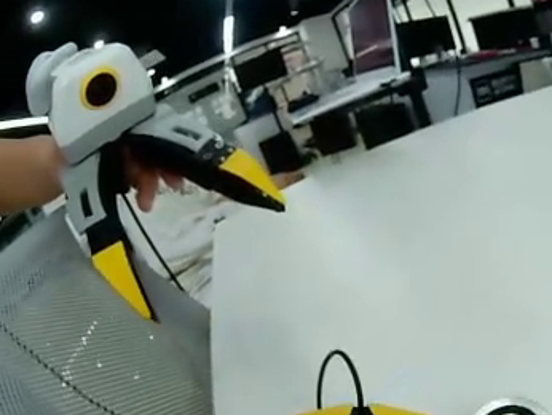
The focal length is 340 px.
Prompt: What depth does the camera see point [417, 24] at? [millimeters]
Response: Depth: 2050 millimeters.

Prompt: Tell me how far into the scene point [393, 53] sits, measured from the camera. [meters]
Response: Roughly 0.602 meters.

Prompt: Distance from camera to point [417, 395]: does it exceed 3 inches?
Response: yes

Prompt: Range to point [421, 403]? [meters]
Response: Point [421, 403] sits about 0.144 meters away.

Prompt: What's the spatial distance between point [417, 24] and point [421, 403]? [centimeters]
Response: About 255.7 centimeters apart.

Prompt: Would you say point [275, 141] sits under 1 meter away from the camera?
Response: no

